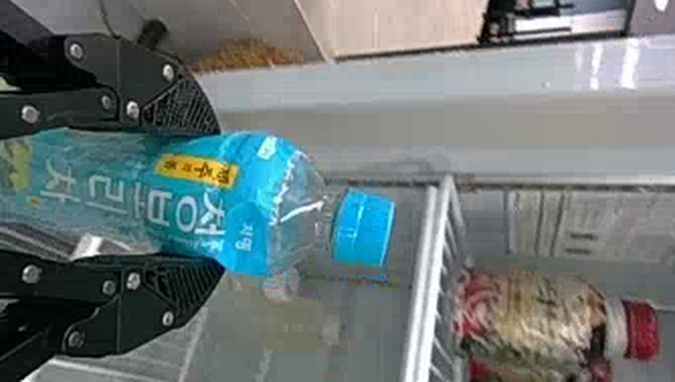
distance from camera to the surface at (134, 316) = 0.14 m
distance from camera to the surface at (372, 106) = 0.27 m
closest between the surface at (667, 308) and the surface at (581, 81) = the surface at (581, 81)
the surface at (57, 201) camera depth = 0.19 m
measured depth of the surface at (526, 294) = 0.28 m
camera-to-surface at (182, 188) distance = 0.17 m
